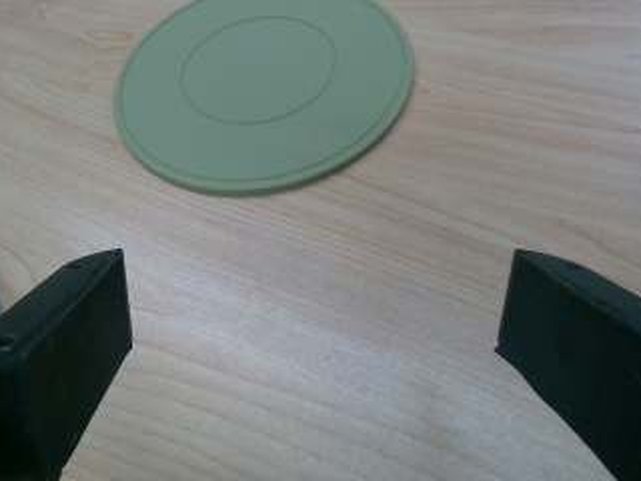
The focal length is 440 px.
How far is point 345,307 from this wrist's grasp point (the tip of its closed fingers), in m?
0.061

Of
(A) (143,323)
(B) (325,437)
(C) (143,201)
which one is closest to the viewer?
(B) (325,437)

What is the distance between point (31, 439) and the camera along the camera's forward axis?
5.8 cm

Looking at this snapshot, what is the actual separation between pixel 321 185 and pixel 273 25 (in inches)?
4.63

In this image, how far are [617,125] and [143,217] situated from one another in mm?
216

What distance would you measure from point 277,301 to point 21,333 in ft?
0.381

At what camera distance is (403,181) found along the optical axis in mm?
196

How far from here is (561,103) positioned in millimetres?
212

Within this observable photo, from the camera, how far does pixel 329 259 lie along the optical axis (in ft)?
0.589

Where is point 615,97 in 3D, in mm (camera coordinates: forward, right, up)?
(212, 134, 66)

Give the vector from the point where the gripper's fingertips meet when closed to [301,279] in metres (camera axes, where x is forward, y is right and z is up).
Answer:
(0.063, -0.006, -0.009)

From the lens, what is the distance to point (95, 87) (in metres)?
0.239

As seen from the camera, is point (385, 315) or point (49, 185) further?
point (49, 185)

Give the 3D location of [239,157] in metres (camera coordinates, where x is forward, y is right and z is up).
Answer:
(0.204, -0.039, 0.040)

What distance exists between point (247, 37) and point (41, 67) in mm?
131

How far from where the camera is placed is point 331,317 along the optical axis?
16.8cm

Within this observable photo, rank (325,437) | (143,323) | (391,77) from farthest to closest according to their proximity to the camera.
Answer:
(391,77) → (143,323) → (325,437)

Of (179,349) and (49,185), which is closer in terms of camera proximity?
(179,349)

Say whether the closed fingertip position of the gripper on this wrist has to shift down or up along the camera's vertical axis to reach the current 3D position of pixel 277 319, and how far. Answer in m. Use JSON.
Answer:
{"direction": "down", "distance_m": 0.024}

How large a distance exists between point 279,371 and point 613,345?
11.0 cm

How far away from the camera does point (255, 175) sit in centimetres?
19.9

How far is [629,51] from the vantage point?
0.739 ft

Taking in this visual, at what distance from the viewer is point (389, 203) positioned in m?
0.190

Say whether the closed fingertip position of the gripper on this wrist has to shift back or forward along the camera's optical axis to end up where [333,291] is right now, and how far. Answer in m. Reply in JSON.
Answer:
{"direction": "forward", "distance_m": 0.060}

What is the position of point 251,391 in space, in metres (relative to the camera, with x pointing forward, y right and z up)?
(0.156, -0.025, -0.055)

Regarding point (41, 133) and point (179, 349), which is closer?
point (179, 349)
